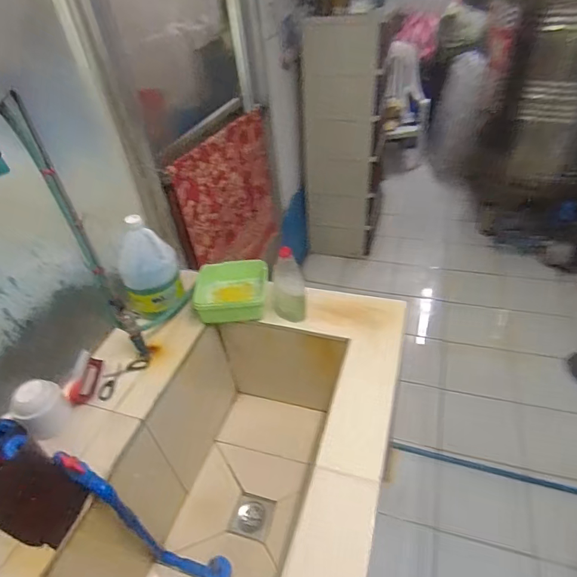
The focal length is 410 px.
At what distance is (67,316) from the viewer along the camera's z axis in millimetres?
970

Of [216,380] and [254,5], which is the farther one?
[254,5]

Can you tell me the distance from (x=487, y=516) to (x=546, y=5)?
249.1 cm

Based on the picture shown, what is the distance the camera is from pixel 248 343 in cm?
136.0

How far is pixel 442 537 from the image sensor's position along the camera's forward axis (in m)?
1.405

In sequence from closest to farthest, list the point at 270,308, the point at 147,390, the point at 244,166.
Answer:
1. the point at 147,390
2. the point at 270,308
3. the point at 244,166

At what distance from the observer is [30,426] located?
84.0cm

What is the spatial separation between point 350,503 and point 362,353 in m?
0.346

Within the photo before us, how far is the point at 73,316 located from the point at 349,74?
1.740 meters

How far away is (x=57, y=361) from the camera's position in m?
0.956

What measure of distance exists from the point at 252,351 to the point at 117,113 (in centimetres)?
78.9

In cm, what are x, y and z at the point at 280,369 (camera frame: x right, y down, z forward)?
(-2.6, 26.0, 132.6)

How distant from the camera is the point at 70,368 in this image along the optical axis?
0.985 m

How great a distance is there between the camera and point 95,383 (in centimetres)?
100.2

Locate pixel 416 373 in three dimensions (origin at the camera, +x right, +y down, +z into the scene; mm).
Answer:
(588, 391, 1893)

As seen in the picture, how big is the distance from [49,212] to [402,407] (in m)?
1.461

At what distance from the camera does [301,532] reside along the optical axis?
28.04 inches

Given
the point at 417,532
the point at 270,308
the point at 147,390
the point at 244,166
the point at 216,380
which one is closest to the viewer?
the point at 147,390

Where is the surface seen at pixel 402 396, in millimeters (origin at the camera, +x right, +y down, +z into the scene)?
(482, 457, 1749)

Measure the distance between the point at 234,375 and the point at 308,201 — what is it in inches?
55.55

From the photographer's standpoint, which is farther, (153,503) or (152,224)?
(152,224)

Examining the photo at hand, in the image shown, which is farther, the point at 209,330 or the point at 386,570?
the point at 386,570

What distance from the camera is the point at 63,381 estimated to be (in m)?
0.964
